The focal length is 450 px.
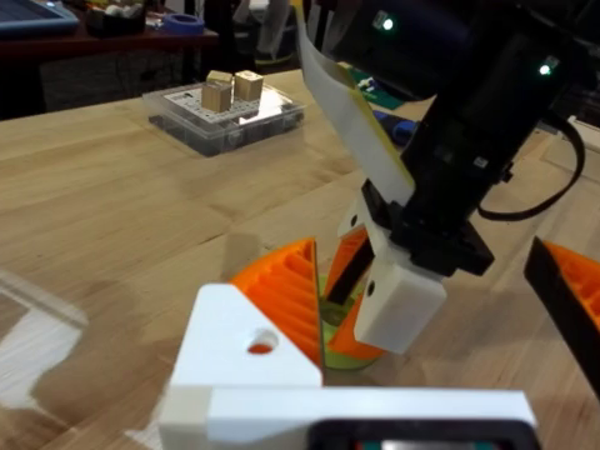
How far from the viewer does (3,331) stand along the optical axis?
32.1 cm

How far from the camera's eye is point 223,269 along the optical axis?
410mm

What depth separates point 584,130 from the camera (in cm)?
77.3

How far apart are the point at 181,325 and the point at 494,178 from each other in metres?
0.246

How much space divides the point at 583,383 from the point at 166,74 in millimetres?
2738

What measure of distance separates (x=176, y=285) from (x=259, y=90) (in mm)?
368

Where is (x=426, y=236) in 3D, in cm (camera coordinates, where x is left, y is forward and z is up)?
(-7.2, 25.5, -0.7)

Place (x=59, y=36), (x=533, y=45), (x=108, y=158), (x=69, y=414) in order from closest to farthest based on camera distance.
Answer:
1. (x=533, y=45)
2. (x=69, y=414)
3. (x=108, y=158)
4. (x=59, y=36)

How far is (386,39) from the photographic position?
0.703 feet

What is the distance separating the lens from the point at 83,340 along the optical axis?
0.326 metres

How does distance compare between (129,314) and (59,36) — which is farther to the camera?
(59,36)

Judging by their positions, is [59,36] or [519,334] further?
[59,36]

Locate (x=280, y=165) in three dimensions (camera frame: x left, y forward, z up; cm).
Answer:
(2.4, 58.7, 7.6)

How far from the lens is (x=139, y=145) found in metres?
0.566

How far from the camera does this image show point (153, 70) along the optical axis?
2.684 metres

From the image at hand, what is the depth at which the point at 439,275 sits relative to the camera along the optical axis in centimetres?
26.7

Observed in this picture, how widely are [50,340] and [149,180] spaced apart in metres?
0.227

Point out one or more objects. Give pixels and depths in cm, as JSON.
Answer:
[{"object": "green disc", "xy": [341, 356], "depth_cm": 33.1}]
